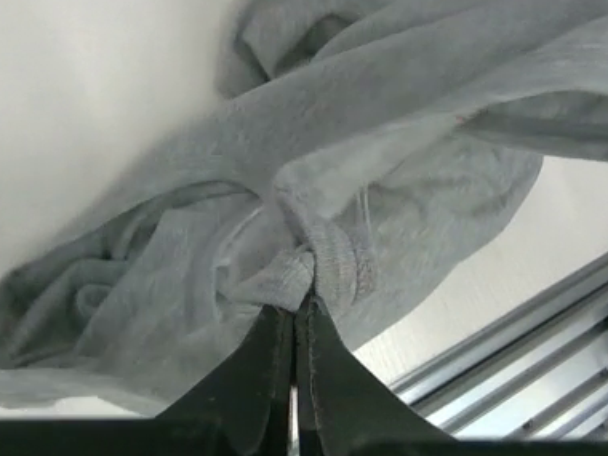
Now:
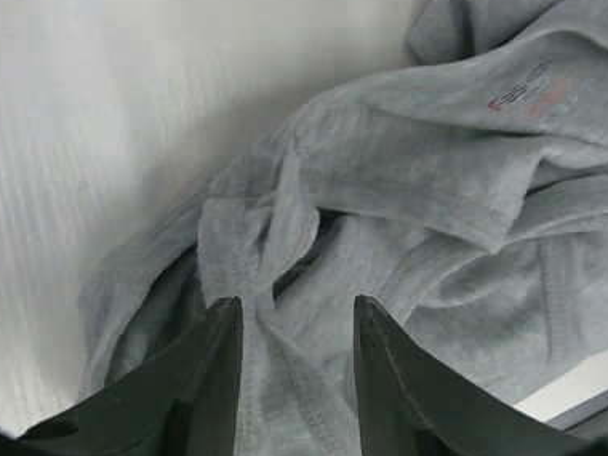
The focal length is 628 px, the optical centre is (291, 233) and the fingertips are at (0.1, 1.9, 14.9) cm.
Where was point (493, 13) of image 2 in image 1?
[265, 45]
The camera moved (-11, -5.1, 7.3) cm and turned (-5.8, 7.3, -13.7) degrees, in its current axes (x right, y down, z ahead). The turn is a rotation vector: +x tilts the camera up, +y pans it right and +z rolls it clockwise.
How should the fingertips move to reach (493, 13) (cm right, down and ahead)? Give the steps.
Match in image 1: (265, 45)
Lens distortion: small
Corrected for the turn = (265, 45) rotated by (5.8, -7.3, 13.7) degrees = (238, -39)
Shift in x = 238 − 493 = -255 px
Pixels from centre = 238 − 291 = -53 px
Depth = (focal length × move right − pixels from centre × move ahead) / shift = (628 × (-11) − (-53) × 7.3) / (-255) = (-6908 − (-386.9)) / (-255) = -6521.1 / (-255) = 25.6 cm
Right of the camera = (x − centre x) × depth / focal length = (493 − 291) × 25.6 / 628 = 8.2 cm
Down from the camera = (y − centre y) × depth / focal length = (13 − 233) × 25.6 / 628 = -9.0 cm
Offset = (right, down, depth) − fingertips = (8.2, -9.0, 25.6) − (0.1, 1.9, 14.9) = (8.1, -10.9, 10.7) cm
Between the fingers? no
